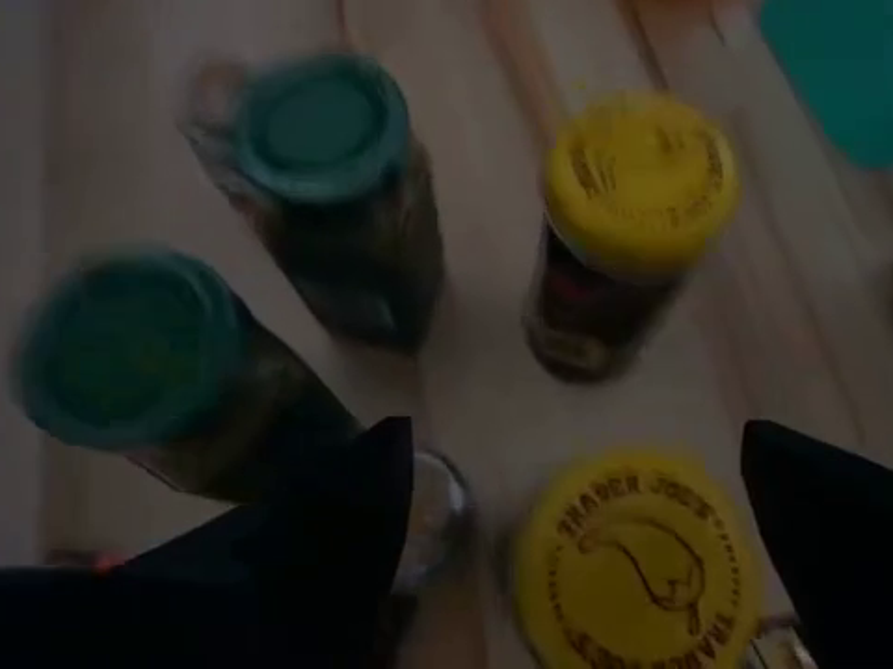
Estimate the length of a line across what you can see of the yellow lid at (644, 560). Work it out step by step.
Actual span ≈ 4.6 cm
Edges: (516, 560), (752, 560)
Span in the image = 752 - 516 = 236 px
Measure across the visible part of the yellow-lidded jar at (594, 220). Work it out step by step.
Actual span ≈ 4.1 cm
Edges: (545, 185), (679, 280)
Span in the image = sqrt((679 - 545)^2 + (280 - 185)^2) = 164 px
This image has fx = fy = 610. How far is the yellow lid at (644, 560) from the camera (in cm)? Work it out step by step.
Distance from the camera = focal length * actual span / span in the image = 610 * 4.6 / 236 = 11.9 cm
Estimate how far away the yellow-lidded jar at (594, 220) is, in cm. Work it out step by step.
Distance from the camera = focal length * actual span / span in the image = 610 * 4.1 / 164 = 15.2 cm
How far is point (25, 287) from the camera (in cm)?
24.0
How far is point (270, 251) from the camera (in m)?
0.17
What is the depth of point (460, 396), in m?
0.23
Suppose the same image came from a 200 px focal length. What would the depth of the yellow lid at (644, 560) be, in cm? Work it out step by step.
Distance from the camera = focal length * actual span / span in the image = 200 * 4.6 / 236 = 3.9 cm
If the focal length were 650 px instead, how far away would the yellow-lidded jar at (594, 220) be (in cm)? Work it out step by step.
Distance from the camera = focal length * actual span / span in the image = 650 * 4.1 / 164 = 16.2 cm
